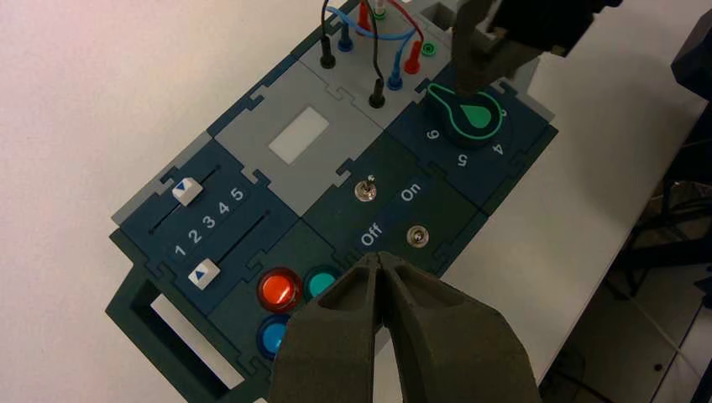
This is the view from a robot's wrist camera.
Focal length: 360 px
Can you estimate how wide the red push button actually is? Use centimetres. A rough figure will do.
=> 3 cm
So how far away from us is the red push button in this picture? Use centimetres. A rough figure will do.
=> 26 cm
